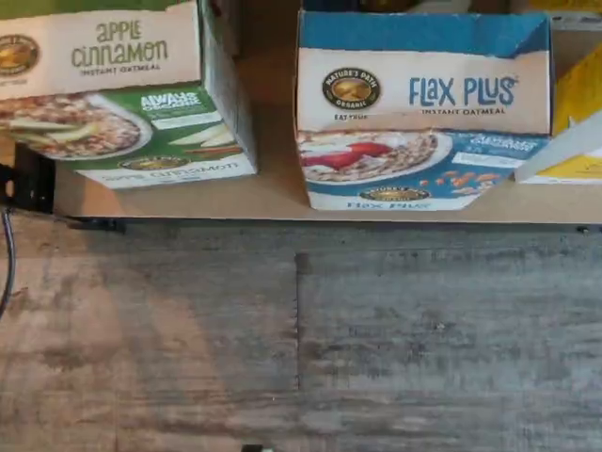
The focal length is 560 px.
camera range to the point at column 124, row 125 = 317 millimeters
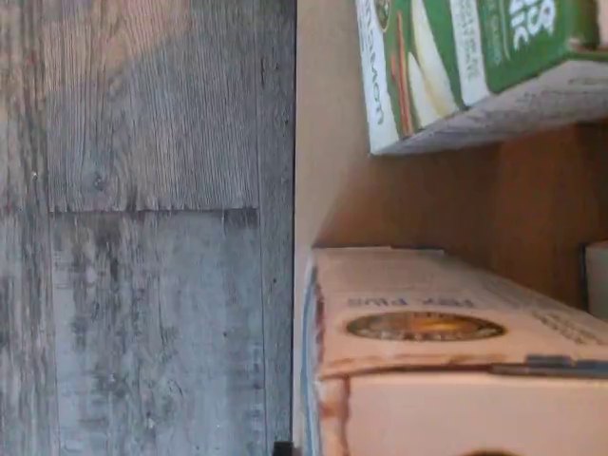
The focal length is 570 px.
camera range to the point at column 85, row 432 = 372 millimeters
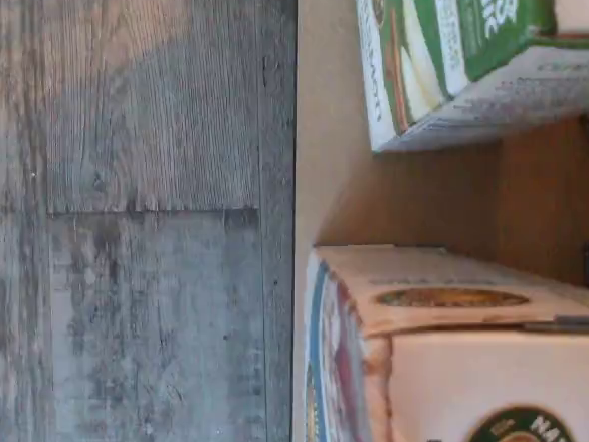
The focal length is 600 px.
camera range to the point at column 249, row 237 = 379 millimeters
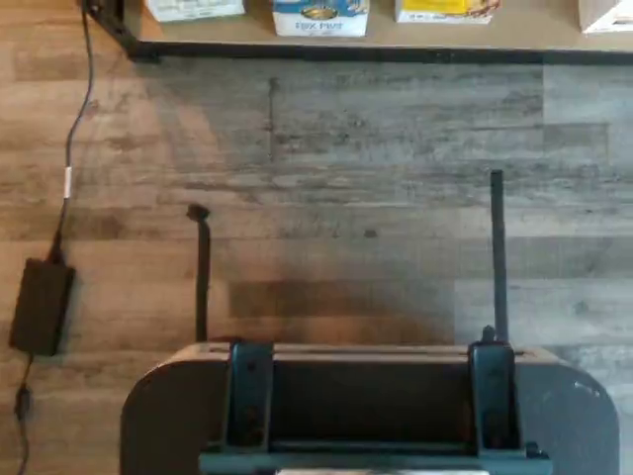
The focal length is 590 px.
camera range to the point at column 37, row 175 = 942 millimeters
